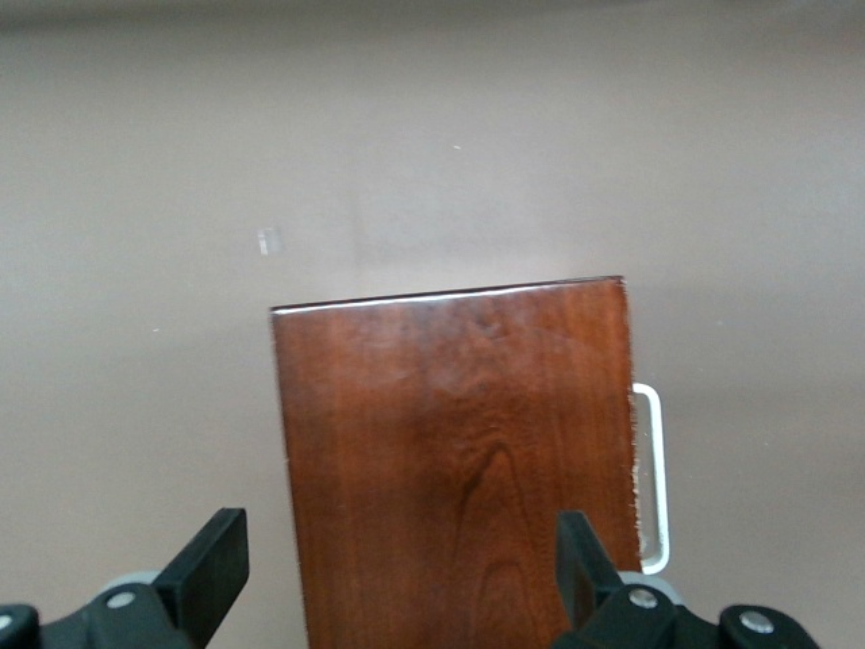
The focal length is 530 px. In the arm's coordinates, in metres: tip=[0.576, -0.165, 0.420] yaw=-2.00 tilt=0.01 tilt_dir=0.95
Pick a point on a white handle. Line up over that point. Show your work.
White handle: at (662, 557)
Where the gripper would land: (427, 391)
Offset right in the image ≈ 0.211 m
Offset up in the image ≈ -0.178 m
Image right, in the arm's axes = (cos(yaw), sin(yaw)) = (cos(-2.00), sin(-2.00)) = (-0.416, -0.909)
Image up, in the arm's axes = (-sin(yaw), cos(yaw)) = (0.909, -0.416)
Move = offset right × image right + offset up × image up = 0.211 × (-0.416, -0.909) + (-0.178) × (0.909, -0.416) = (-0.250, -0.118) m
New position = tip + move = (0.576, -0.165) + (-0.250, -0.118) = (0.326, -0.283) m
Distance to move = √((-0.250)² + (-0.118)²) = 0.276 m
Already lined up (within 0.02 m)? 0.276 ≥ 0.02, so no
